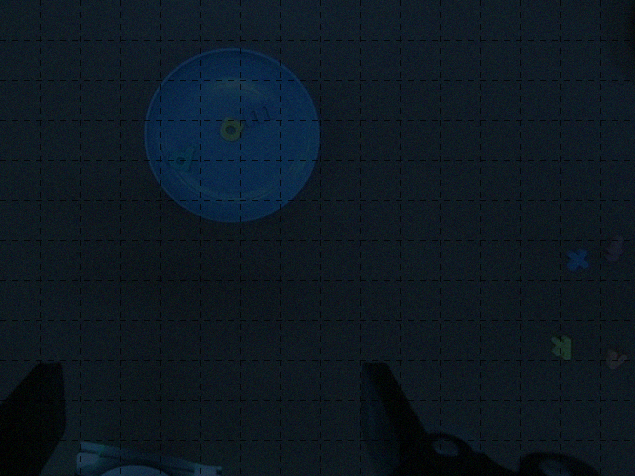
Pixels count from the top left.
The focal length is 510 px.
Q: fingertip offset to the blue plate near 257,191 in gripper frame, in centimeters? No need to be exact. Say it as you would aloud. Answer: Right two centimetres; up one centimetre; forward forty-four centimetres.
